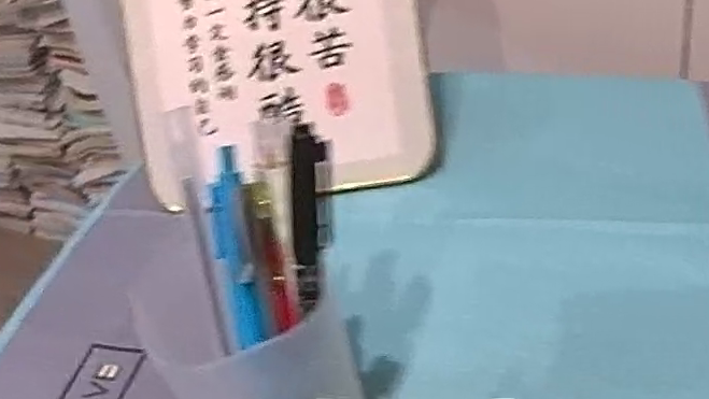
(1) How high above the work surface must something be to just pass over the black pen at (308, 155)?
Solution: approx. 0.136 m
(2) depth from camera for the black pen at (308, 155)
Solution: approx. 0.212 m
